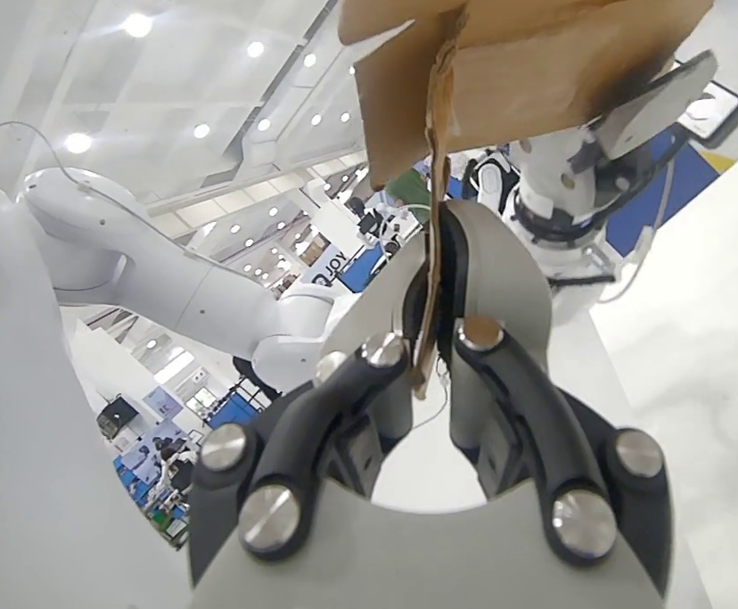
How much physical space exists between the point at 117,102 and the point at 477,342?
5685 mm

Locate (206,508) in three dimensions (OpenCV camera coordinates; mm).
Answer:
(-25, 32, 75)

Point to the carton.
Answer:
(553, 3)

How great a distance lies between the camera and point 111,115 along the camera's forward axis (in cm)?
468.2

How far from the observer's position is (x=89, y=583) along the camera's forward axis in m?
0.305

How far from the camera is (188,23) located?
169.52 inches

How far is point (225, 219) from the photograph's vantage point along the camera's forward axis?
6.254 metres

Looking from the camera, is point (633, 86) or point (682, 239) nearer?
point (633, 86)

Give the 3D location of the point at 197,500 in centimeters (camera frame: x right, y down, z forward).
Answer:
(-2.7, 3.1, 7.6)

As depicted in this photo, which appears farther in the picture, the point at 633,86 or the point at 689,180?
the point at 689,180

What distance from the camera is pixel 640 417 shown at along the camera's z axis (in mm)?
397

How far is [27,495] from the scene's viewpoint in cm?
29.3

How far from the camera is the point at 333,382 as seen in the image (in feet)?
0.279

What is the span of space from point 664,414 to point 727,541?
4.89 inches

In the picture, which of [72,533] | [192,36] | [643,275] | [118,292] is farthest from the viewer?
[192,36]

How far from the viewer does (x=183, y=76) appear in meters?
4.830

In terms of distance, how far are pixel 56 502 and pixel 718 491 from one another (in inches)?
17.70

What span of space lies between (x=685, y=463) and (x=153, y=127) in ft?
19.780
